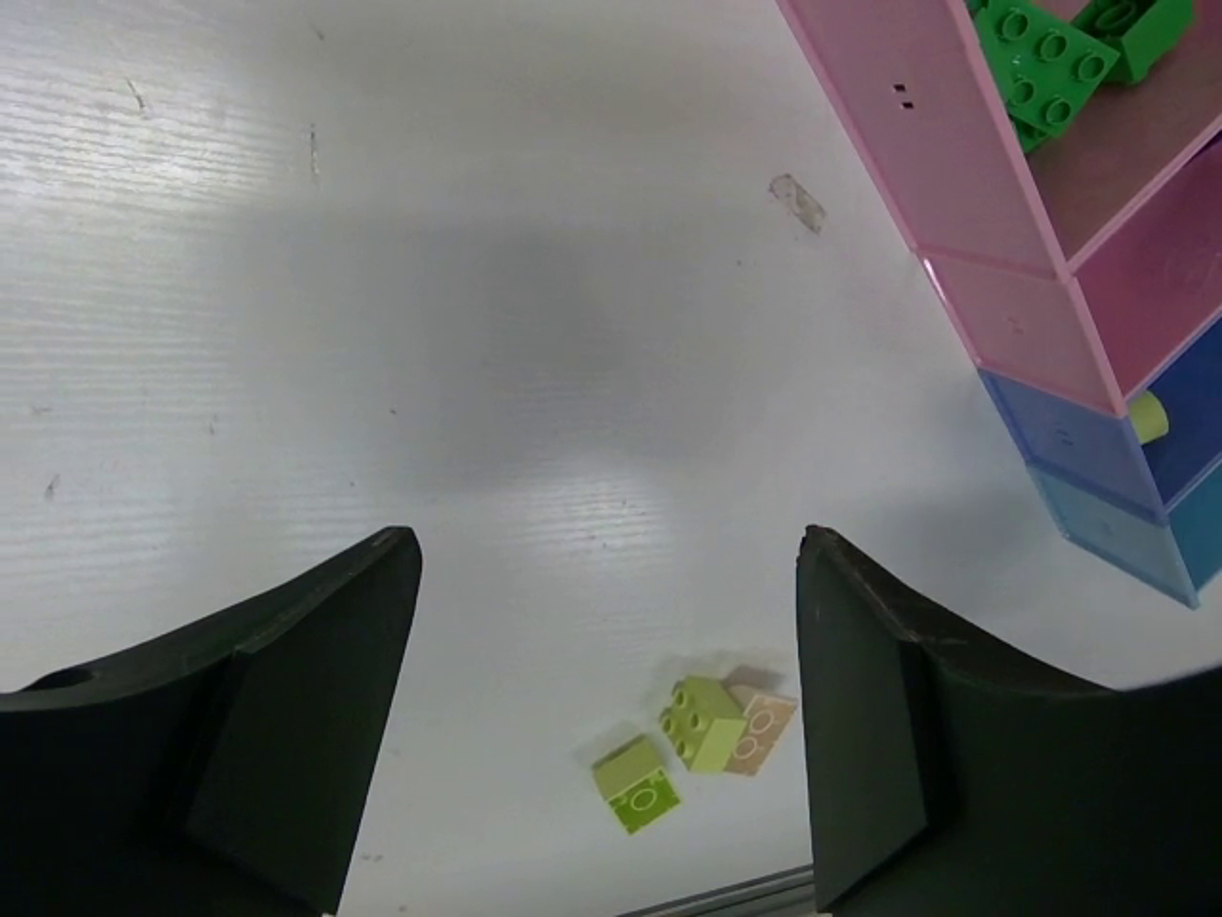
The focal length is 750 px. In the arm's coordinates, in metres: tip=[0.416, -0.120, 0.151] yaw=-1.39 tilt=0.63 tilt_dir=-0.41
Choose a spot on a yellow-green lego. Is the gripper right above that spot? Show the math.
Yellow-green lego: at (701, 721)
Going straight down, the gripper lands at: (452, 383)
Offset right in the image ≈ 0.097 m
Offset up in the image ≈ -0.161 m
Image right, in the arm's axes = (cos(yaw), sin(yaw)) = (cos(-1.39), sin(-1.39)) = (0.180, -0.984)
Image up, in the arm's axes = (-sin(yaw), cos(yaw)) = (0.984, 0.180)
Move = offset right × image right + offset up × image up = 0.097 × (0.180, -0.984) + (-0.161) × (0.984, 0.180) = (-0.141, -0.124) m
Goal = tip + move = (0.416, -0.120) + (-0.141, -0.124) = (0.275, -0.244) m
Distance to move = √((-0.141)² + (-0.124)²) = 0.188 m
Lined up (within 0.02 m)? 0.188 ≥ 0.02, so no
